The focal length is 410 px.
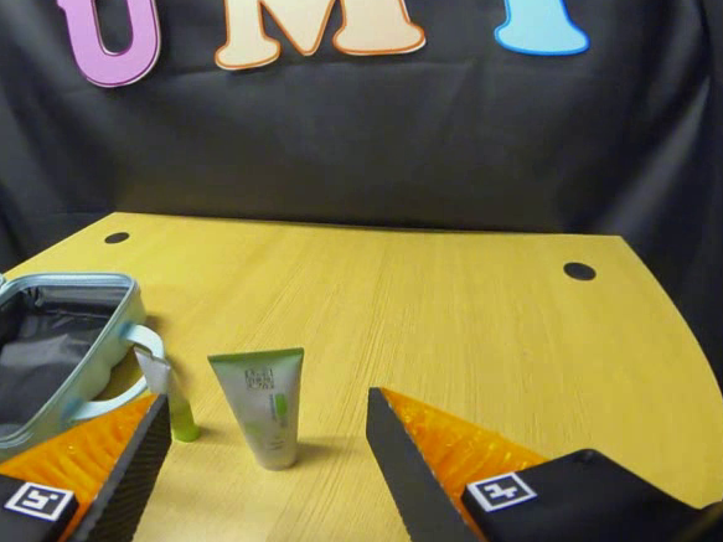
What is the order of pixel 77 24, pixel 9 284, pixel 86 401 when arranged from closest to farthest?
pixel 86 401 < pixel 9 284 < pixel 77 24

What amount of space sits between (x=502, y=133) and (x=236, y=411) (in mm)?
628

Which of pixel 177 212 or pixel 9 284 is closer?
pixel 9 284

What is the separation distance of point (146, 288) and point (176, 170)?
316mm

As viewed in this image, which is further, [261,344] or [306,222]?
[306,222]

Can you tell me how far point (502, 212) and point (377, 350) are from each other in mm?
417

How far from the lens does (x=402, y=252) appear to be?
652 mm

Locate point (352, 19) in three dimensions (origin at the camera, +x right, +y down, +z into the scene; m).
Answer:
(0.012, -0.469, 0.547)

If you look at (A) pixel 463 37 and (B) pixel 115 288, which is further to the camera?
(A) pixel 463 37

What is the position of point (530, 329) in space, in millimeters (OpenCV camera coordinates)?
(215, 86, 469)

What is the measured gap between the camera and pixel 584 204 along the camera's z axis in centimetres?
68.3

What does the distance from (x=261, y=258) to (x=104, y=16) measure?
2.147ft

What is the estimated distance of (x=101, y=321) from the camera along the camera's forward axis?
1.369 ft

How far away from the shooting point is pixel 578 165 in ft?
2.109

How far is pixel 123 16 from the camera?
0.523 m

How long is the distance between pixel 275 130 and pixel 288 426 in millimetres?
574

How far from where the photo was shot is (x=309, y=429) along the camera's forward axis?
0.343m

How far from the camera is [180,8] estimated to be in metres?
0.533

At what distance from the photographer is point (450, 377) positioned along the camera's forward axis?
1.332ft

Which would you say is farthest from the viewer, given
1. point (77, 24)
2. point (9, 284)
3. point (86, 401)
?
point (77, 24)

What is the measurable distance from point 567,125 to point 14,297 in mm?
950

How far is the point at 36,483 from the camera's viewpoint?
0.214 feet

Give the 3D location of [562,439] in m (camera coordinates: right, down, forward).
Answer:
(0.202, 0.183, 0.315)
